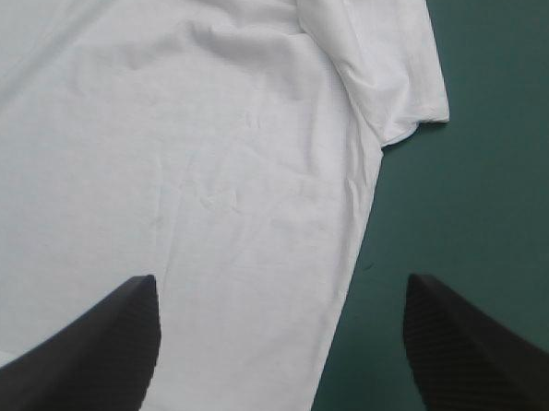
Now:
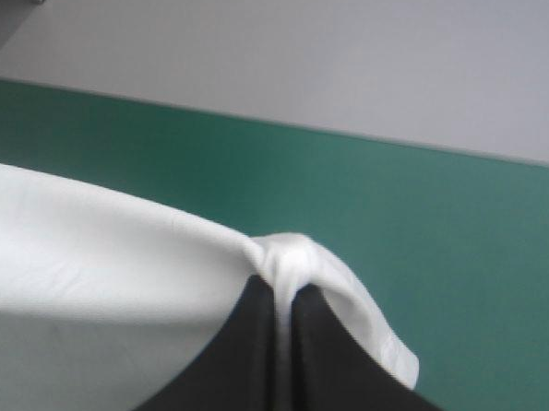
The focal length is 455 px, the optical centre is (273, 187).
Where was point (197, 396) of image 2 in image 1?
on the gripper
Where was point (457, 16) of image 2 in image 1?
out of view
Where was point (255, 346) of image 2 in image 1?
on the gripper
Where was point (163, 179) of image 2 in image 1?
out of view
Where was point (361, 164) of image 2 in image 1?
out of view
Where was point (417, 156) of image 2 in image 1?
out of view
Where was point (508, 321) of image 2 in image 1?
out of view
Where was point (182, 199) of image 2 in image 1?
out of view
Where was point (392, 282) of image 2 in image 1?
out of view
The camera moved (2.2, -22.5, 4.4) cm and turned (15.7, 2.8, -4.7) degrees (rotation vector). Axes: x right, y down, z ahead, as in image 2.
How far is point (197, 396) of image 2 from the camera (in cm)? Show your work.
Same point in image 1: it moves with the camera, so can't triangulate
Estimated depth ≈ 6.8 cm
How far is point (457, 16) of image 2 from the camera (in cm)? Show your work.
Same point in image 1: out of view, so can't triangulate
Estimated depth ≈ 69.3 cm
